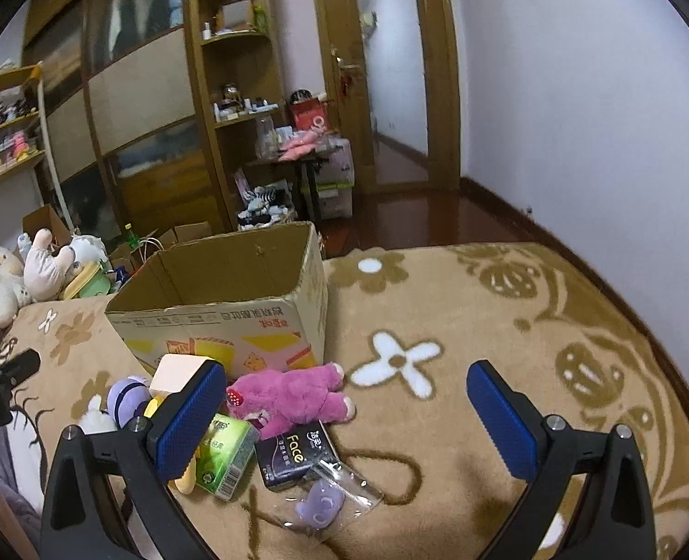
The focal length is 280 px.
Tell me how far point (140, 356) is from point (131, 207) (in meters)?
1.496

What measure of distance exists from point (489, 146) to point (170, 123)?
184.8 centimetres

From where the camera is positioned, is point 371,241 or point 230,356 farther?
point 371,241

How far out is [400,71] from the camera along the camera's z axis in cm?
151.0

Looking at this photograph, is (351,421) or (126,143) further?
(126,143)

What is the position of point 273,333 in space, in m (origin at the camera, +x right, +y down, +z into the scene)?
(-0.063, 0.047, 0.243)

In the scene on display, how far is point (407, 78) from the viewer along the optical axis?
60.60 inches

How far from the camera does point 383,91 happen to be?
1598mm

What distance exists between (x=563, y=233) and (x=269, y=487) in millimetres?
1458

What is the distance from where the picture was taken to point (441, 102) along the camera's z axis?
1.612 m

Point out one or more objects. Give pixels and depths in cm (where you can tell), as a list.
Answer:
- clear bag (321, 505)
- flowered blanket (441, 436): 21.0 cm
- open cardboard box (219, 316): 23.0 cm
- green tissue pack (224, 459): 18.3 cm
- pink plush bear (293, 396): 22.6 cm

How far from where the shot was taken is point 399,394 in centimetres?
25.5

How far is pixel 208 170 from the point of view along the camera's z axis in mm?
1181

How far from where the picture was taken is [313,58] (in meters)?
1.388

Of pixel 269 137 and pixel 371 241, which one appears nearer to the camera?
pixel 269 137

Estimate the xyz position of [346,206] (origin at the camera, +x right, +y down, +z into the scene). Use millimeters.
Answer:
(13, -424, 1614)

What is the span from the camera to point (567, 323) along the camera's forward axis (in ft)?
0.916

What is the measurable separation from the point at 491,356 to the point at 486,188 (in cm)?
177.7
